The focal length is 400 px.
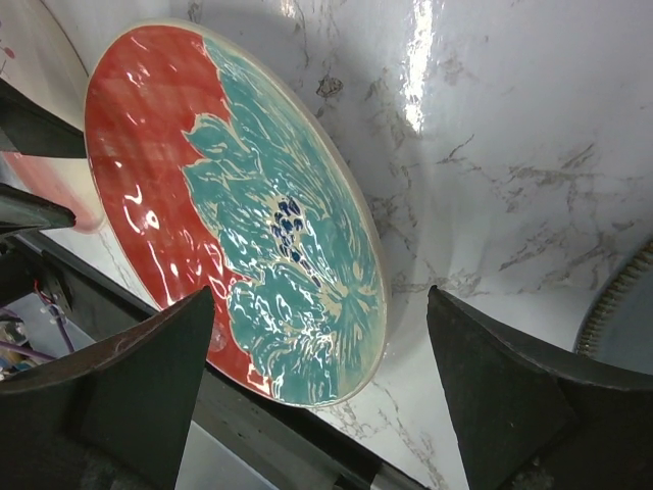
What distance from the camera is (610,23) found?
0.103m

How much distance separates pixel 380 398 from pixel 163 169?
186 mm

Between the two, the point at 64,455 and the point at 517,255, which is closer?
the point at 64,455

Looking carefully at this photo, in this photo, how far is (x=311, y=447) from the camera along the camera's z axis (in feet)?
1.029

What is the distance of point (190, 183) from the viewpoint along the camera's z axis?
0.228 metres

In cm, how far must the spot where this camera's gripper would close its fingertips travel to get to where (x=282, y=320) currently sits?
8.9

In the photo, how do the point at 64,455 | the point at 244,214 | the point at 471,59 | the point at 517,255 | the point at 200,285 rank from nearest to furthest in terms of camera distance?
the point at 64,455 < the point at 471,59 < the point at 517,255 < the point at 244,214 < the point at 200,285

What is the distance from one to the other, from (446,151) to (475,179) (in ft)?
0.047

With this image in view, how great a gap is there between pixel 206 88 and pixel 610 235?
0.166 metres

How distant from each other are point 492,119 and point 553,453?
10.0cm

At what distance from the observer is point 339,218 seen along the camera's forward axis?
0.537 feet

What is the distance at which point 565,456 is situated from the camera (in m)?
0.067

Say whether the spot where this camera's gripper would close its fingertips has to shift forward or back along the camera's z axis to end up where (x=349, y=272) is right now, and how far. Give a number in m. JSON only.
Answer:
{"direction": "forward", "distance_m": 0.025}

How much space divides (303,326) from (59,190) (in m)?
0.276

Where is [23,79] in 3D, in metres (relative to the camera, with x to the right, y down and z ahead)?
(-0.236, -0.131, 0.310)

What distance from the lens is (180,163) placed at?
22.4 cm

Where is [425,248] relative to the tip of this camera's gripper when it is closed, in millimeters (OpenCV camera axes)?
(45, -20, 19)

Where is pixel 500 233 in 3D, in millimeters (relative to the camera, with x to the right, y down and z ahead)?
(65, -5, 146)

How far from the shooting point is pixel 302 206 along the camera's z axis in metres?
0.181

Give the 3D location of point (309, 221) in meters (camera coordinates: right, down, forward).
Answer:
(-0.007, -0.011, 0.182)

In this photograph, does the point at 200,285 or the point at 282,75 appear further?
the point at 200,285

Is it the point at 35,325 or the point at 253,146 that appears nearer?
the point at 253,146

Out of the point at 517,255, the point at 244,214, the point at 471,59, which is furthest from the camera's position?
the point at 244,214

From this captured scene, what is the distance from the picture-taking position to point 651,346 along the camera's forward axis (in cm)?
11.7

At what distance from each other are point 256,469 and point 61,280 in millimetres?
331

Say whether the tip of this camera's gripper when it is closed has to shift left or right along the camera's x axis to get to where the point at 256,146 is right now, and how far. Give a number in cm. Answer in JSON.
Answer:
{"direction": "left", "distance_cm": 2.9}

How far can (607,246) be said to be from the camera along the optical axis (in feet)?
0.418
